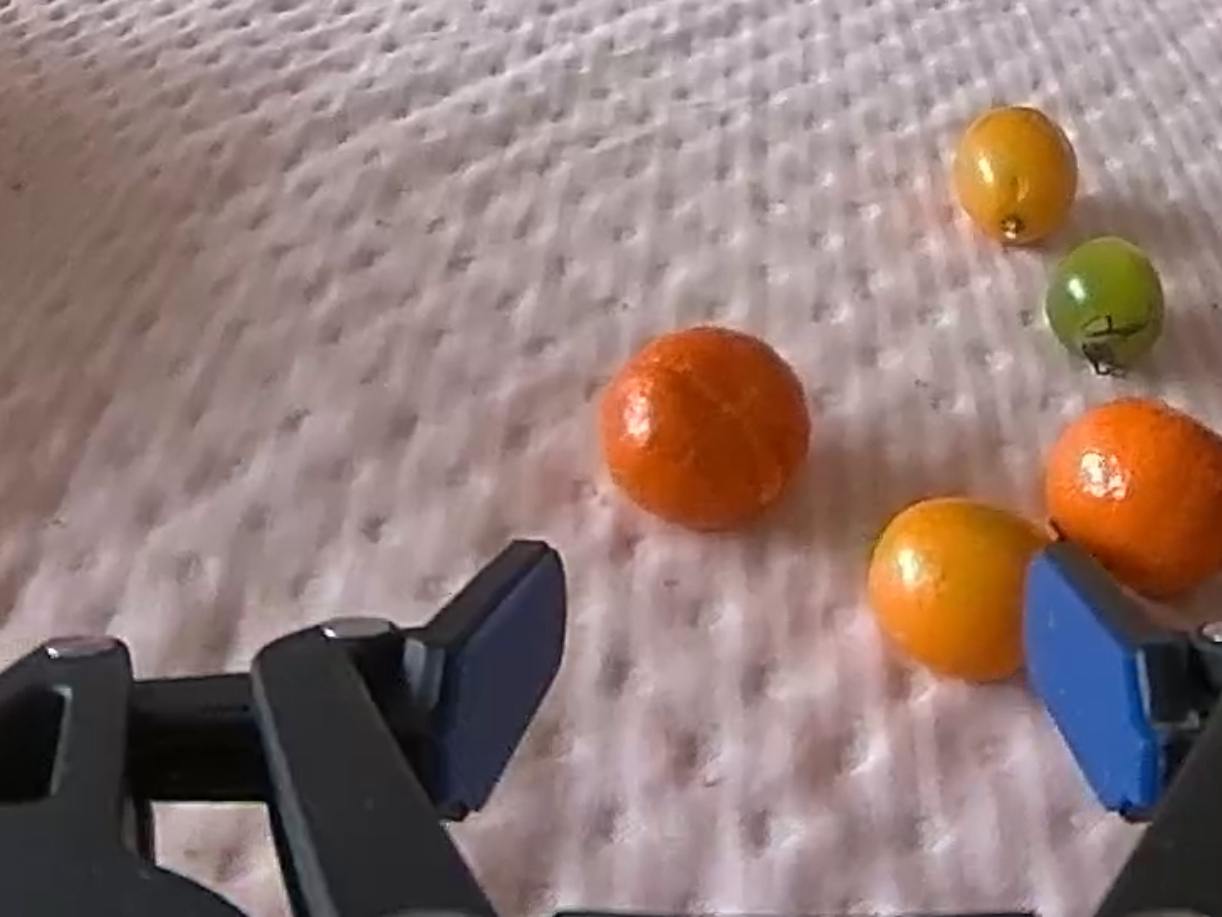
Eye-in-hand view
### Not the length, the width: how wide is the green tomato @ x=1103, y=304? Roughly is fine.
3 cm

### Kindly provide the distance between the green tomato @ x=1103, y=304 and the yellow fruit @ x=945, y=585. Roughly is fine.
10 cm

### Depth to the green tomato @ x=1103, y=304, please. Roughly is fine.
28 cm

